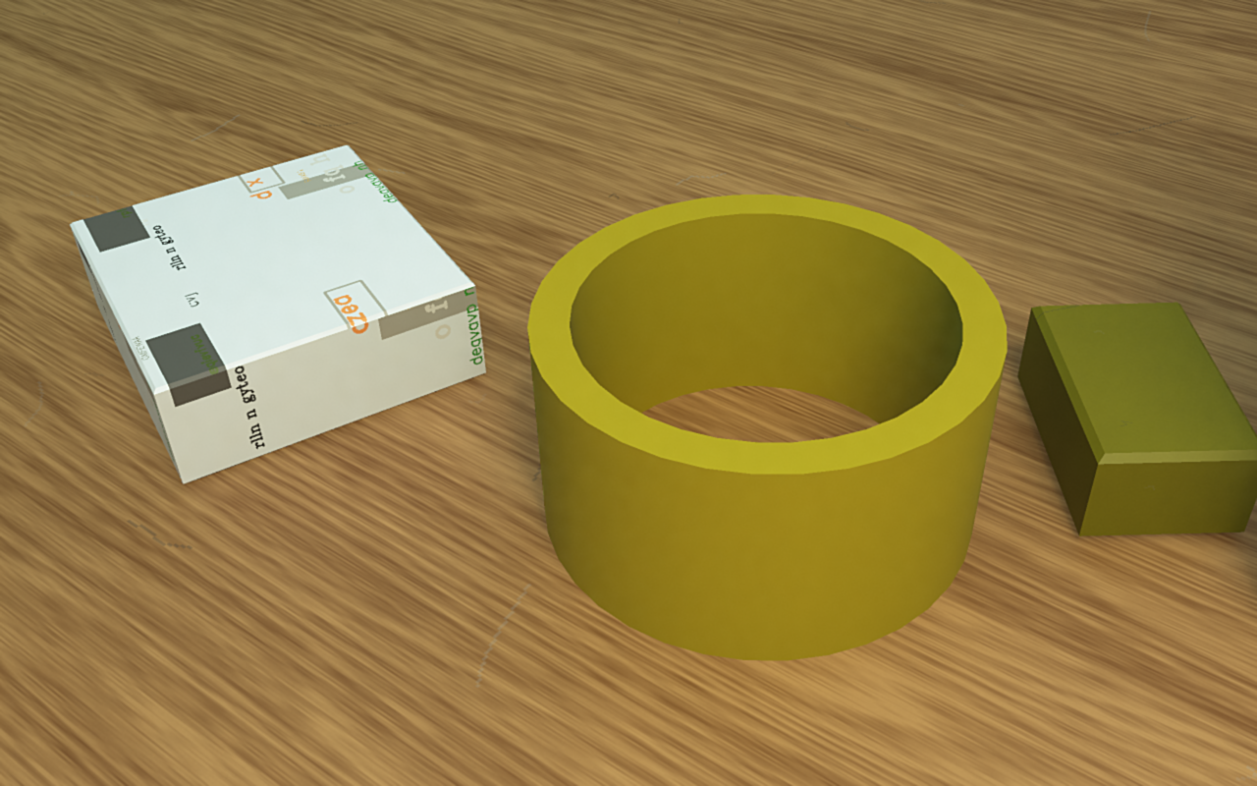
From the viewpoint of this photo, the box at [278, 308] is 11.7 inches away.
Between the box at [278, 308] and the block at [1137, 421], the distance is 7.4 inches.
The range from the camera to the block at [1137, 421] is 10.5 inches.
The scene depth at the spot at pixel [901, 325] is 11.1 inches.
